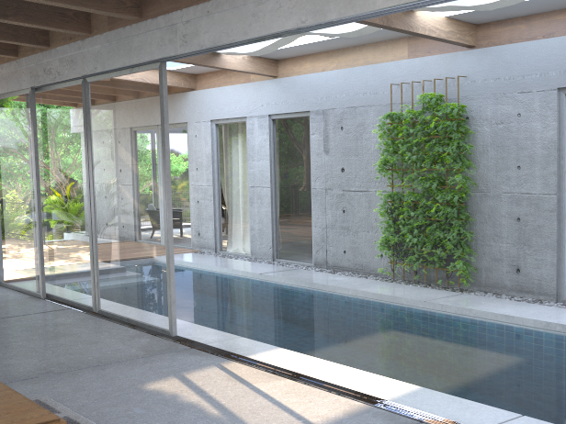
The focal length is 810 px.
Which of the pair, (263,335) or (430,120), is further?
(430,120)

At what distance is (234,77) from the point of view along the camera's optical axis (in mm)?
14625

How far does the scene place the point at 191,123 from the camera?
51.6 feet

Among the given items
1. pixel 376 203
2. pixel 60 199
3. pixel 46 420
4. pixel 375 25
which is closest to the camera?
pixel 46 420

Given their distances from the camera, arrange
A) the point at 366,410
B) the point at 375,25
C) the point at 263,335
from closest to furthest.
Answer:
the point at 366,410 → the point at 263,335 → the point at 375,25

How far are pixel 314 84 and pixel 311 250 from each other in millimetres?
2626

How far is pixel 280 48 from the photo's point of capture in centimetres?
1251

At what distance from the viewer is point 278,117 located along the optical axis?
44.4 feet

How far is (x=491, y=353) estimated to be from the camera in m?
7.35

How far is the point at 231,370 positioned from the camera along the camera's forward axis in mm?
6850

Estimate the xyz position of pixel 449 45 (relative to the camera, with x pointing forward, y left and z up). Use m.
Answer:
(10.57, -2.17, 2.17)

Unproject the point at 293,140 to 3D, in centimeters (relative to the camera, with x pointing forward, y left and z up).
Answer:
(1332, -18, 116)

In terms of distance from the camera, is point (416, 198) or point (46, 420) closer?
point (46, 420)

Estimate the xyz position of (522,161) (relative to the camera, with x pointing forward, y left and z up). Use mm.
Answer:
(9635, -2862, 610)

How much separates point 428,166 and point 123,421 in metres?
6.13

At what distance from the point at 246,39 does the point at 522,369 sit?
141 inches

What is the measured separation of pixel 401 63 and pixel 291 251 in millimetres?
3899

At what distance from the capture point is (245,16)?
662cm

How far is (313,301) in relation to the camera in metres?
10.4

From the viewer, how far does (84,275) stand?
32.4ft

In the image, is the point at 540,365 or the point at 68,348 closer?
the point at 540,365

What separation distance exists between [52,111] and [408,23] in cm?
451

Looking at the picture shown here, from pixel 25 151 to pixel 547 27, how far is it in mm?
6794
